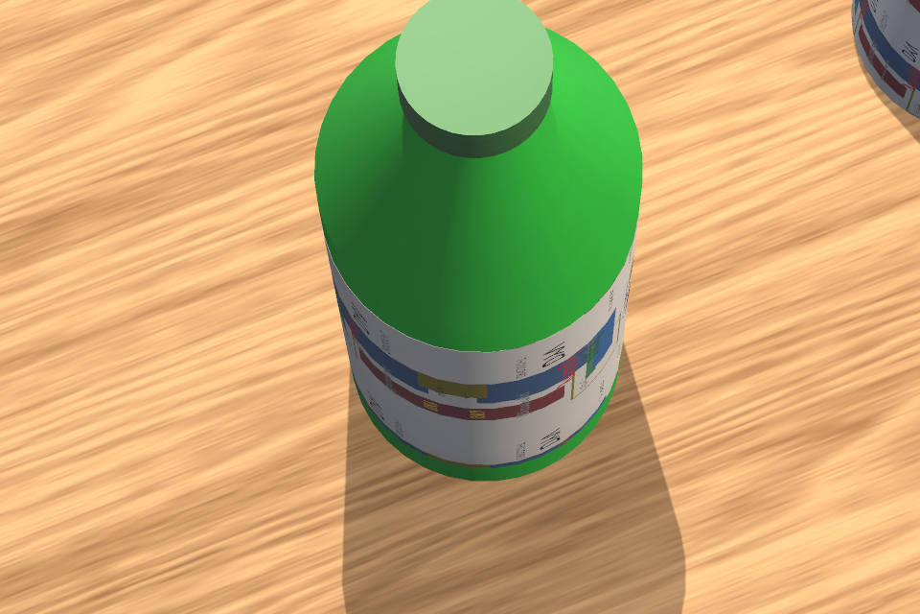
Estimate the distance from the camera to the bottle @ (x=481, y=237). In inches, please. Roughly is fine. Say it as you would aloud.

Twenty-three inches

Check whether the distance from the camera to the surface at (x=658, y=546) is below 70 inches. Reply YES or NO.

YES

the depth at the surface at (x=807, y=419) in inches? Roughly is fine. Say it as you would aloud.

Thirty inches

